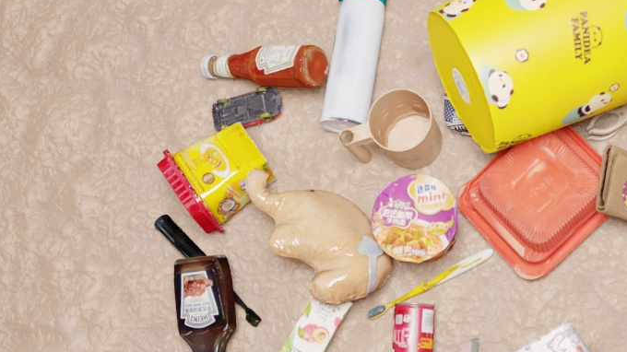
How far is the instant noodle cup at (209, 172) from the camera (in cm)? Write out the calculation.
Edge pixels: (164, 150), (220, 231)
Actual size ≈ 13.5 cm
Size in the image = √((220 − 164)² + (231 − 150)²) = 98 px
Focal length ≈ 850 px
Depth = focal length × actual size ÷ size in the image = 850 × 13.5 ÷ 98 = 117.1 cm
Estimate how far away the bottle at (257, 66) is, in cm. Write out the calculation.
Edge pixels: (200, 66), (328, 66)
Actual size ≈ 17.8 cm
Size in the image = 328 − 200 = 128 px
Depth = focal length × actual size ÷ size in the image = 850 × 17.8 ÷ 128 = 118.2 cm
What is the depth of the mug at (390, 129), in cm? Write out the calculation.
Edge pixels: (339, 135), (442, 134)
Actual size ≈ 13.6 cm
Size in the image = √((442 − 339)² + (135 − 134)²) = 103 px
Depth = focal length × actual size ÷ size in the image = 850 × 13.6 ÷ 103 = 112.2 cm
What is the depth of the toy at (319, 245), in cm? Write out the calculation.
Edge pixels: (254, 170), (367, 296)
Actual size ≈ 22.2 cm
Size in the image = √((367 − 254)² + (296 − 170)²) = 169 px
Depth = focal length × actual size ÷ size in the image = 850 × 22.2 ÷ 169 = 111.7 cm
